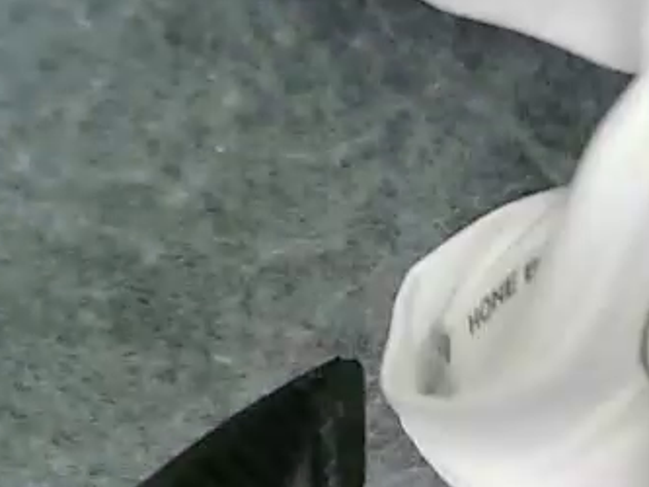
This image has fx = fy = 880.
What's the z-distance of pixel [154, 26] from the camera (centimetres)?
approximately 14.0 centimetres

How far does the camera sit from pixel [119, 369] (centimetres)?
approximately 18.2 centimetres

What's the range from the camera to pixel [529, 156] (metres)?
approximately 0.144 metres

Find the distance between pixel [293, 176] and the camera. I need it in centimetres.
approximately 15.1 centimetres

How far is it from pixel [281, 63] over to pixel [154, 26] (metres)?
approximately 0.020 metres

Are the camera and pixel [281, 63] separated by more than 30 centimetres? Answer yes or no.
no

